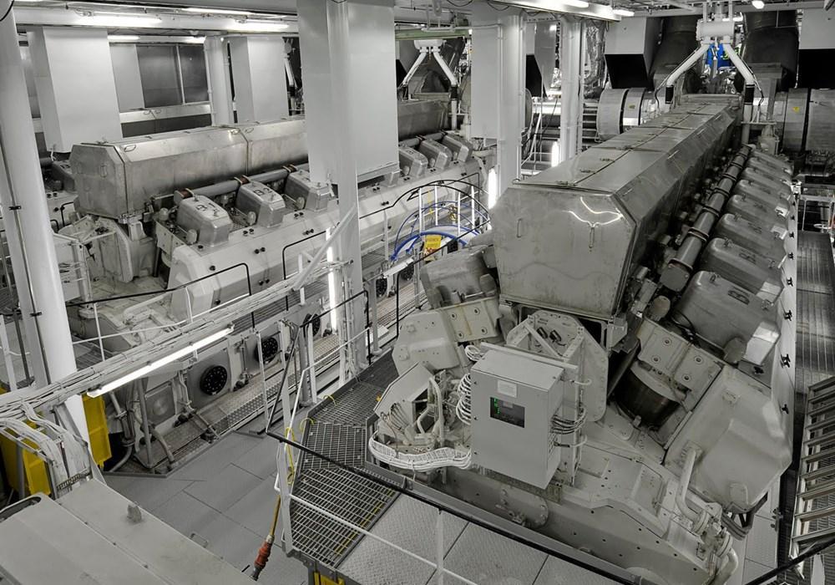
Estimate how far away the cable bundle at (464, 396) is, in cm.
366.0
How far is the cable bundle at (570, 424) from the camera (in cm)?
334.7
